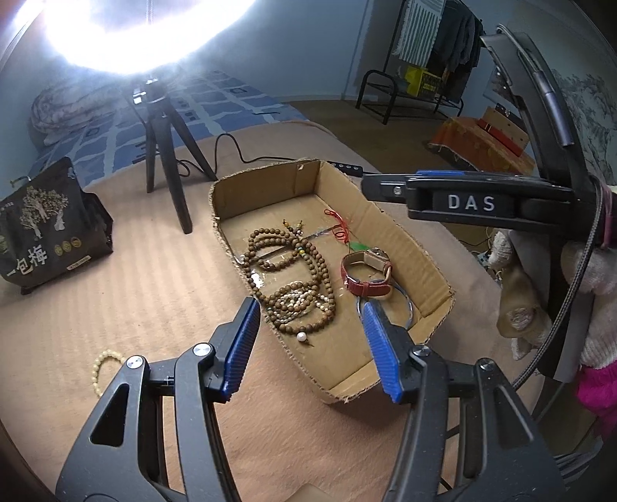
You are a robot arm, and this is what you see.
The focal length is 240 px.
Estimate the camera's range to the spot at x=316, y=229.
31 centimeters
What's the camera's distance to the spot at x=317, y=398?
19 centimeters
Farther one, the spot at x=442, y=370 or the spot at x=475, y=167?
the spot at x=475, y=167
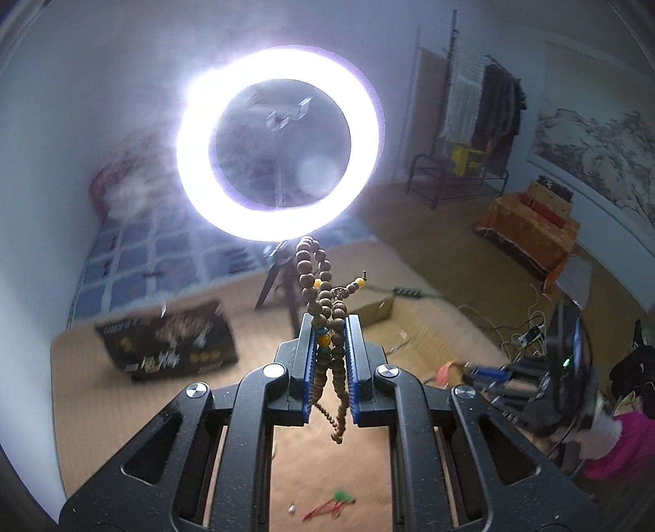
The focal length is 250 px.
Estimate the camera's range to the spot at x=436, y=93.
182 centimeters
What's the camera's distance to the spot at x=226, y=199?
30 centimeters
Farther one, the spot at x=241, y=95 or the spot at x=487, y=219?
the spot at x=487, y=219
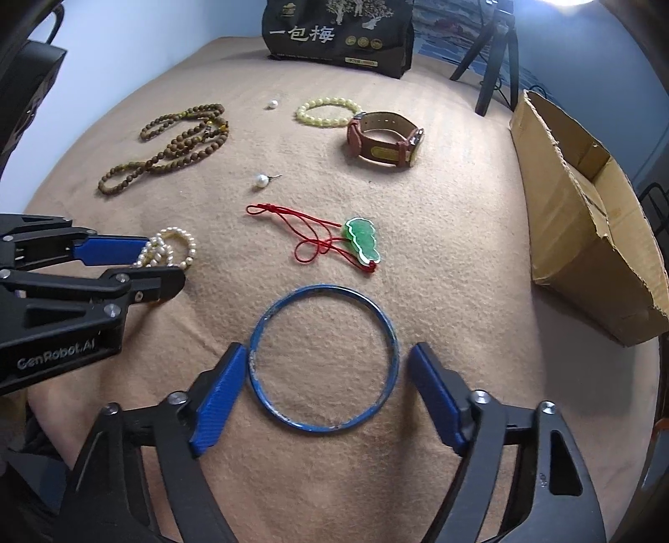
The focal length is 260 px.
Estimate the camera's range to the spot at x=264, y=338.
12 centimeters
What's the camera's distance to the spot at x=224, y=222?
15 centimeters
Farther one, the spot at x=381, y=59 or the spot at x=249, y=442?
the spot at x=381, y=59
